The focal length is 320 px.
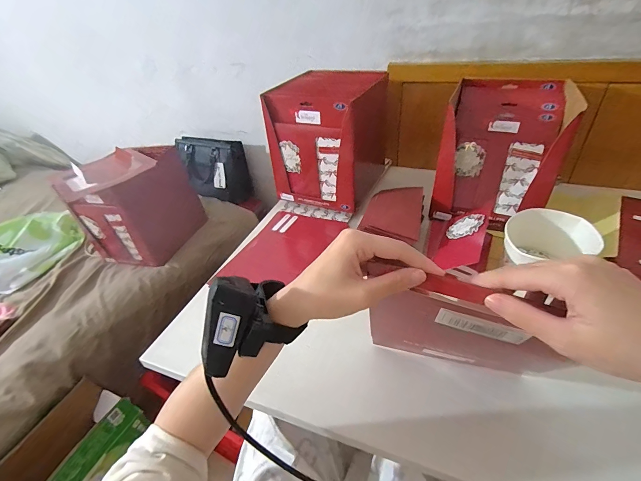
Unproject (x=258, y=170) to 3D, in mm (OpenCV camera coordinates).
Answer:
(-224, -250, 1167)

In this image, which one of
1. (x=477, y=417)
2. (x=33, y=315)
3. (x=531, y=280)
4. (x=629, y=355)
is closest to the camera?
(x=629, y=355)

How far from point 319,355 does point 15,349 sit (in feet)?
2.130

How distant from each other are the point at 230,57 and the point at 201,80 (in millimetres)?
144

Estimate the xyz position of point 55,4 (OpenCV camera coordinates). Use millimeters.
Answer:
(-960, -855, 1172)

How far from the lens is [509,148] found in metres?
0.662

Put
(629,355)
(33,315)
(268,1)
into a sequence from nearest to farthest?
(629,355) → (33,315) → (268,1)

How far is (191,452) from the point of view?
30.3 cm

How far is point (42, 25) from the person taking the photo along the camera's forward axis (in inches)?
48.25

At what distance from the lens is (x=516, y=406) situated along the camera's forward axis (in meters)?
0.413

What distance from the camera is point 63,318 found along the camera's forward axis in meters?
0.688

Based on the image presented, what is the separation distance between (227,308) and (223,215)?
85.3cm

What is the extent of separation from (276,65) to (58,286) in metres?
0.829

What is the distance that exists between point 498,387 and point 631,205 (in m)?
0.496

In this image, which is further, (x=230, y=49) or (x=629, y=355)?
(x=230, y=49)

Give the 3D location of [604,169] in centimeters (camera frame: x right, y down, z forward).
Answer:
(75.5, -19.0, 86.3)

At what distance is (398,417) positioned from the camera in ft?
1.407

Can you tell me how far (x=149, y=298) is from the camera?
30.72 inches

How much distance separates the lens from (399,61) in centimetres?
80.1

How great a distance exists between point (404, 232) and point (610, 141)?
0.672 meters

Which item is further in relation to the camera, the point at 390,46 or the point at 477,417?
the point at 390,46

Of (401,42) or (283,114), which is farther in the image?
(401,42)

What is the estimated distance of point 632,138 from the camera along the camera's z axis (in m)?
0.796
